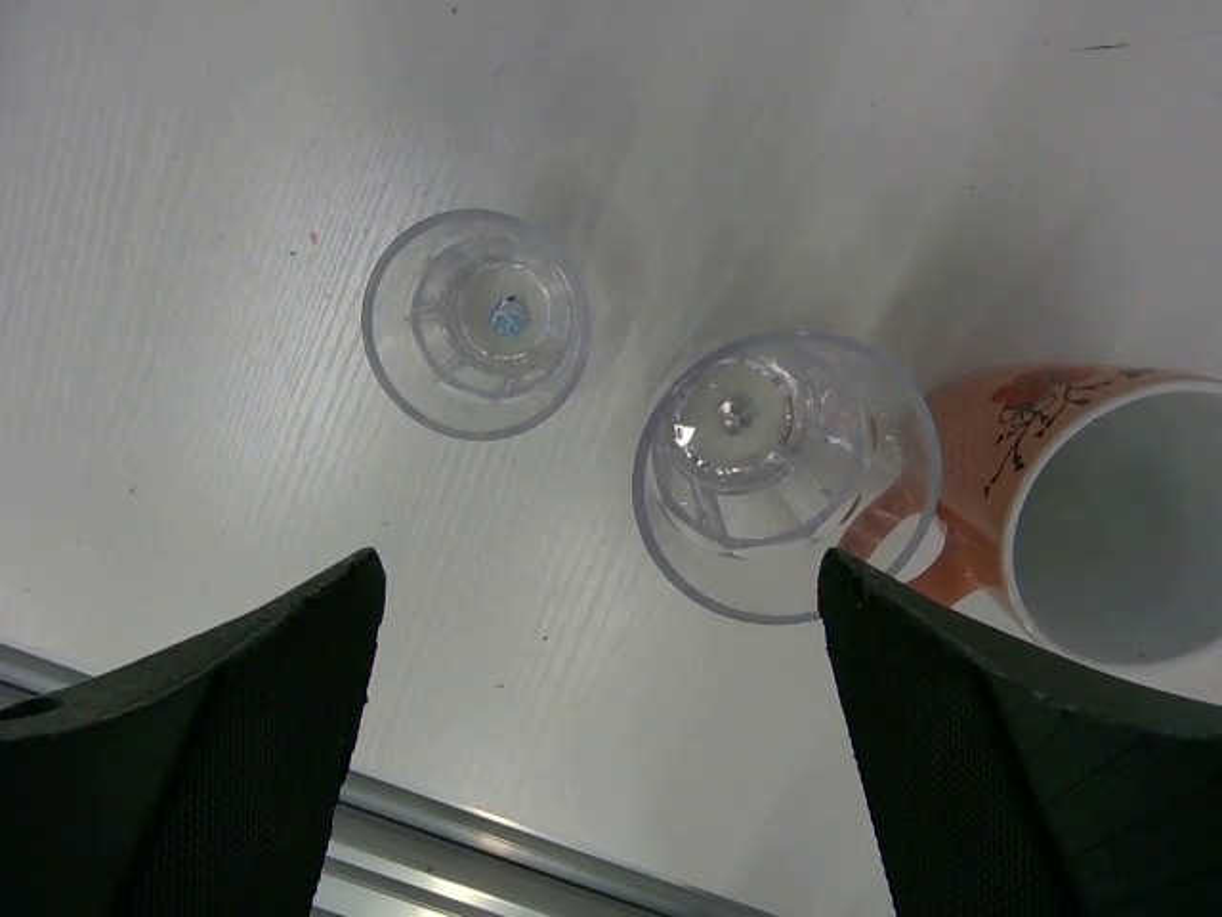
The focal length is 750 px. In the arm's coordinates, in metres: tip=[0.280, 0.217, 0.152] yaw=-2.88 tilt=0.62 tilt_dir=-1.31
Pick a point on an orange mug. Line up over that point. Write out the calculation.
Orange mug: pixel (1117, 514)
Where the gripper would land: (601, 426)
Error right in the image ≈ 0.172 m
Error up in the image ≈ -0.021 m
Image right, in the arm's axes = (cos(yaw), sin(yaw)) = (cos(-2.88), sin(-2.88)) = (-0.966, -0.259)
Image up, in the arm's axes = (-sin(yaw), cos(yaw)) = (0.259, -0.966)
Move = error right × image right + error up × image up = 0.172 × (-0.966, -0.259) + (-0.021) × (0.259, -0.966) = (-0.172, -0.024) m
New position = tip + move = (0.280, 0.217) + (-0.172, -0.024) = (0.108, 0.193) m
Length of the move = √((-0.172)² + (-0.024)²) = 0.174 m
Lined up already (within 0.02 m)? 0.174 ≥ 0.02, so no
